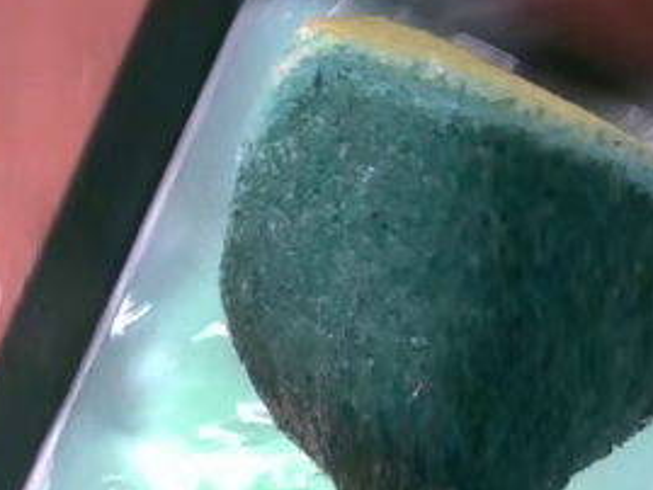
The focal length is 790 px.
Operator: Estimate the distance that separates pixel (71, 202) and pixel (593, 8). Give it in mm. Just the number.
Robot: 160
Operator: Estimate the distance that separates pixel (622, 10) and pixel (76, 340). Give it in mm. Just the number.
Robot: 183
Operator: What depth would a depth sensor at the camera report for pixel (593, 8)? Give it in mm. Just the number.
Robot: 222
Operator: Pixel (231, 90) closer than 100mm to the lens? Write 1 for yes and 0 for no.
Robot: 0
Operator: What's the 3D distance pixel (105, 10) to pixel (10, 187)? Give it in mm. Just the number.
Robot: 59
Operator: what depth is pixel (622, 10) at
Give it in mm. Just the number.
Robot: 221
